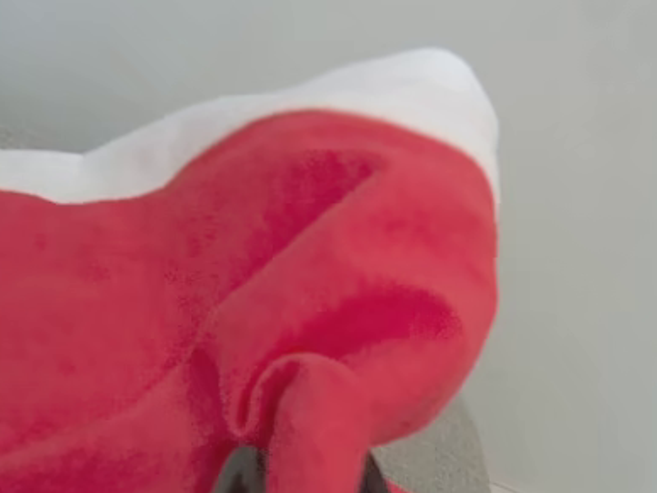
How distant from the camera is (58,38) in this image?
421mm

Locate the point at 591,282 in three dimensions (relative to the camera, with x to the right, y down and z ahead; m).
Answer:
(0.152, 0.021, 0.485)

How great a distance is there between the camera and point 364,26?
40.5 centimetres

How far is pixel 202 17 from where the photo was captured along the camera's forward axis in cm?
40.9

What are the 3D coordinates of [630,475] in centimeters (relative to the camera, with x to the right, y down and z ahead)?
(22.7, 16.8, 59.8)

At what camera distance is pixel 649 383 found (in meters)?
0.532

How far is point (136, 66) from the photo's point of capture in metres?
0.428

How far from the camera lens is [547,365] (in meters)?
0.532

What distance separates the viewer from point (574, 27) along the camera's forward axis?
0.397 meters

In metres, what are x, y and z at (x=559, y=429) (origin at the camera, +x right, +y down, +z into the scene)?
(0.163, 0.127, 0.572)

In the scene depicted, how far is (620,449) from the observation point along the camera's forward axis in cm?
58.0

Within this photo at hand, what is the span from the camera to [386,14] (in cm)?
40.1
